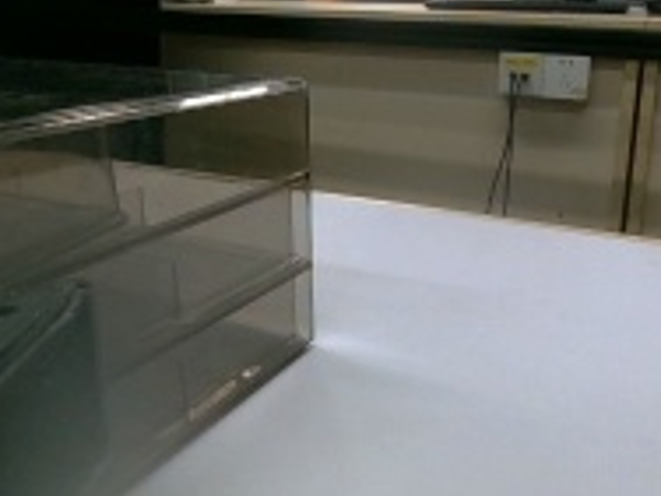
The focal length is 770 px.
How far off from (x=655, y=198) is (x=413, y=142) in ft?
1.339

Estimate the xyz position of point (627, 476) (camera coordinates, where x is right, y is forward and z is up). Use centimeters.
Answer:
(10.0, 24.7, -7.7)

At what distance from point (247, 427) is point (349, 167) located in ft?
3.620

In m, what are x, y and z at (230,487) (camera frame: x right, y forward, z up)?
(-0.032, 0.250, -0.077)

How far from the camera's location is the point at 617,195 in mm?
1142

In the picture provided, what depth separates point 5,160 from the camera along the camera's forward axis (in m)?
0.209

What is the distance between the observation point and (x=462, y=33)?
3.913 feet

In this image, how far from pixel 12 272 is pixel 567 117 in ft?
3.476

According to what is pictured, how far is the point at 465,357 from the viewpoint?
0.329m

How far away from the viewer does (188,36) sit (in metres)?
1.439

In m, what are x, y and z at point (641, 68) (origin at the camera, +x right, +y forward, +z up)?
(0.452, 1.071, 0.261)

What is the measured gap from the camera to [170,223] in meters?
0.257

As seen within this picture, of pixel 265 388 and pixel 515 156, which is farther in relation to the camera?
pixel 515 156

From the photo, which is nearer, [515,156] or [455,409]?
[455,409]

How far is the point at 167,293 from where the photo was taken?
0.262 m

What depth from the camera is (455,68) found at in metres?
1.226

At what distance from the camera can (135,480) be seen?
25.4cm

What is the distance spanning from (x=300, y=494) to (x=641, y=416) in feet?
0.440

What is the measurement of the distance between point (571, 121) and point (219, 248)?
982mm

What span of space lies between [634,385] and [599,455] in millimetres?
59

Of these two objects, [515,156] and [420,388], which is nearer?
[420,388]
